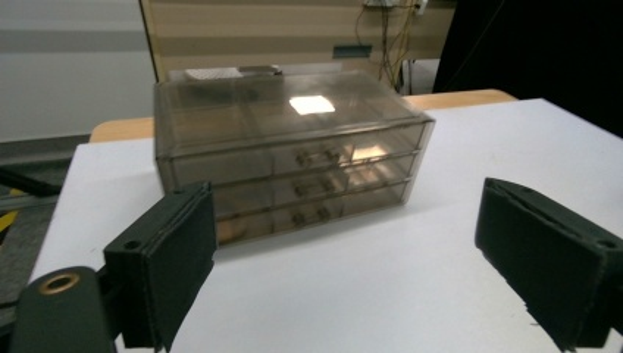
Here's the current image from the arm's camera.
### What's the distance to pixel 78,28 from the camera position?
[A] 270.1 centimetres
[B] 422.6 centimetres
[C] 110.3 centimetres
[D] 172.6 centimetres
[C] 110.3 centimetres

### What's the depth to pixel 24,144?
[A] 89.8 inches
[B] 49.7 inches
[B] 49.7 inches

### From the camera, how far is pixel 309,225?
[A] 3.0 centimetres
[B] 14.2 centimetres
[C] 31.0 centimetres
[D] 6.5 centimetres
[C] 31.0 centimetres

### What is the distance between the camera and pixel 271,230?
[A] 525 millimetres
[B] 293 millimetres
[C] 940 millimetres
[B] 293 millimetres

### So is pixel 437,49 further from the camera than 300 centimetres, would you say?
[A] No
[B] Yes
[A] No

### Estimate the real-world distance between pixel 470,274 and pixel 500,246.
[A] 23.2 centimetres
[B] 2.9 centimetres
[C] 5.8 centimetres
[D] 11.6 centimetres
[A] 23.2 centimetres

